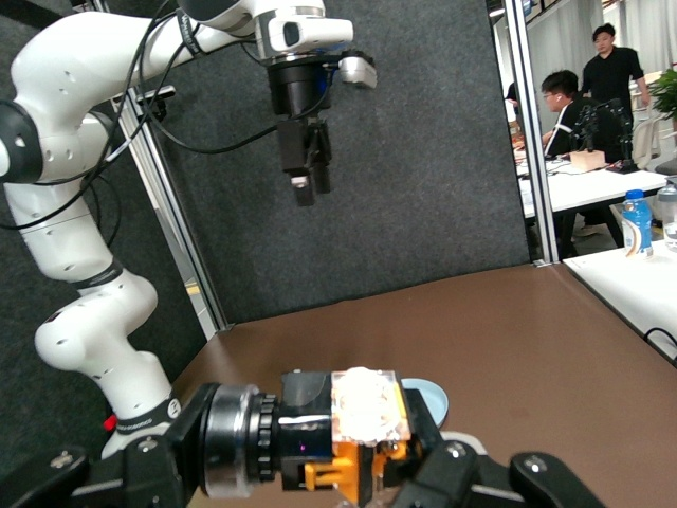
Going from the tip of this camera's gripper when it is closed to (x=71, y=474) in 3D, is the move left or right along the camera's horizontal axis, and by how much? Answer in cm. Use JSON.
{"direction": "left", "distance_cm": 5.5}

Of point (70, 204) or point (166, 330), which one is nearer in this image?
point (70, 204)

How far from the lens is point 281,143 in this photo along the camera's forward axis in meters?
0.494

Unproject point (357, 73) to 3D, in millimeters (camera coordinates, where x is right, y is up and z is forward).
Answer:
(18, 213, 476)

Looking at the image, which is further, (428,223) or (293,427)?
(428,223)

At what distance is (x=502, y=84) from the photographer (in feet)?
4.078

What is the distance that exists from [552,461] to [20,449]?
1023 millimetres

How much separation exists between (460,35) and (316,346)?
1.024m

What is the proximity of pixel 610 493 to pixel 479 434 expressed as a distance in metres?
0.202

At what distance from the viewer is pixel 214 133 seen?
4.574ft

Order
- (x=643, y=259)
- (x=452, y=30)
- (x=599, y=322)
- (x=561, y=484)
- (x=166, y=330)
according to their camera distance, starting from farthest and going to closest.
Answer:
(x=166, y=330)
(x=452, y=30)
(x=643, y=259)
(x=599, y=322)
(x=561, y=484)

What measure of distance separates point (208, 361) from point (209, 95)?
872 millimetres

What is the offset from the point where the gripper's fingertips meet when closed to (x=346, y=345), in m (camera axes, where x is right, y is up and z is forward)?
(0.025, -0.192, 0.989)

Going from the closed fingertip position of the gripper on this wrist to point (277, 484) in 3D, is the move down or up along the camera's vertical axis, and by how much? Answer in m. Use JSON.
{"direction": "down", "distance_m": 0.348}

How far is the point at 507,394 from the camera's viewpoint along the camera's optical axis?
30.88 inches

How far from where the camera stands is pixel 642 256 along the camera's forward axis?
45.29 inches

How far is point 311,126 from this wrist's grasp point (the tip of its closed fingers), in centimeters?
40.3

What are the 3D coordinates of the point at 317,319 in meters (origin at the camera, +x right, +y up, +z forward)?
(-0.078, -0.211, 1.376)

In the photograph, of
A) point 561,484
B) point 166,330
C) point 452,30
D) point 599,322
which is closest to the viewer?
point 561,484

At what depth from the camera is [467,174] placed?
1.328 metres

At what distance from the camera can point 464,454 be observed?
0.108 meters

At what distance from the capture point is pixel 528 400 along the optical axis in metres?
0.753

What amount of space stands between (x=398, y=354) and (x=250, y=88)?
96.2 cm

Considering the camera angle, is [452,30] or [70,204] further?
[452,30]

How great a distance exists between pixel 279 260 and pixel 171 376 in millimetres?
523

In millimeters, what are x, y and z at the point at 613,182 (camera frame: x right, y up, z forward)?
(1321, 358, 1973)

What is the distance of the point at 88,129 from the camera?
26.42 inches
